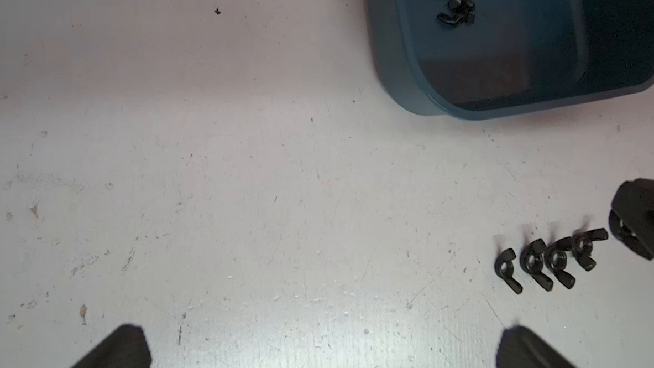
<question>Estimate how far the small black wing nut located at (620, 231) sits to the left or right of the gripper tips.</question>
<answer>right: 186 millimetres</answer>
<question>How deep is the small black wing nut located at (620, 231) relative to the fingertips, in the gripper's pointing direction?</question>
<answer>118 millimetres</answer>
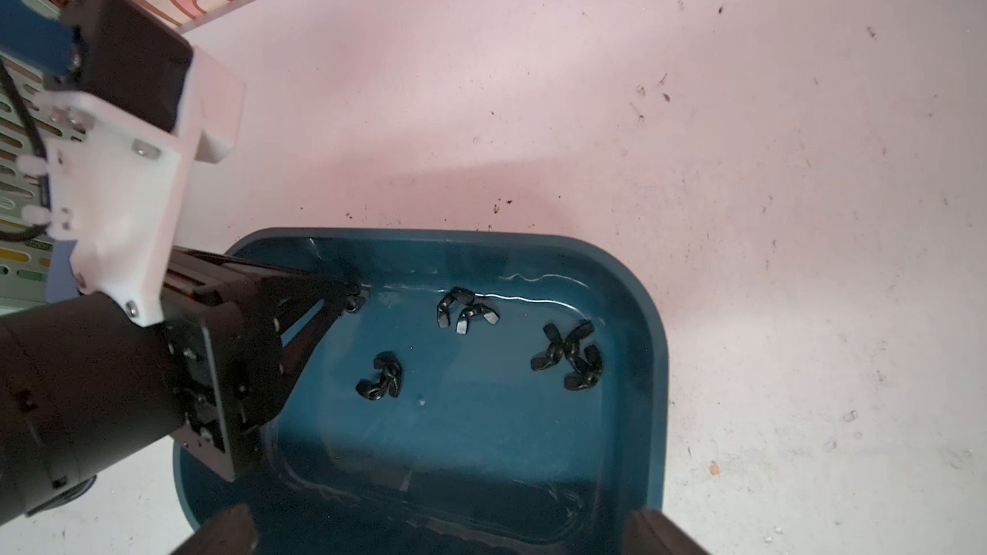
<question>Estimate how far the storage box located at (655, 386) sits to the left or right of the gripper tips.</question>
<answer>right: 87 millimetres</answer>
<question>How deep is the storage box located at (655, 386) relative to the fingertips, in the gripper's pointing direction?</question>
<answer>70 millimetres</answer>
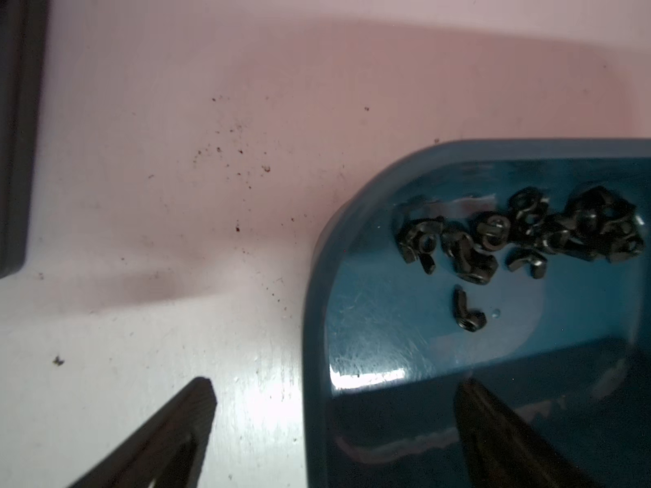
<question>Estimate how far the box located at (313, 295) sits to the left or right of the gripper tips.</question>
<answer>left: 6 millimetres</answer>
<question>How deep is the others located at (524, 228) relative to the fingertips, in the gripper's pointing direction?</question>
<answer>78 millimetres</answer>
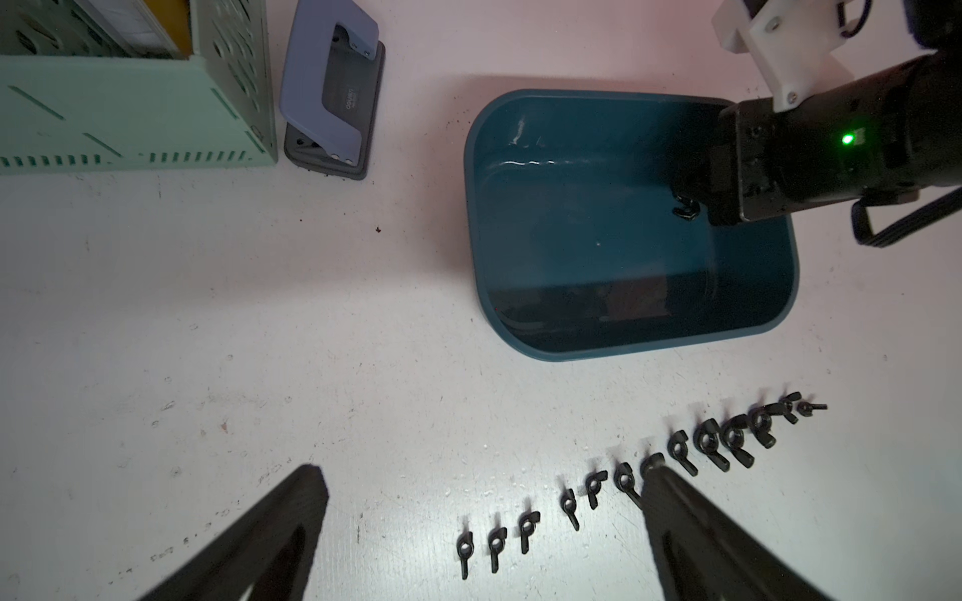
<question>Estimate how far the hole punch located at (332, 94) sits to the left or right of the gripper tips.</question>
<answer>left: 107 millimetres</answer>
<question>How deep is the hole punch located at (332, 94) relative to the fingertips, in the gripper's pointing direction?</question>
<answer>215 millimetres</answer>
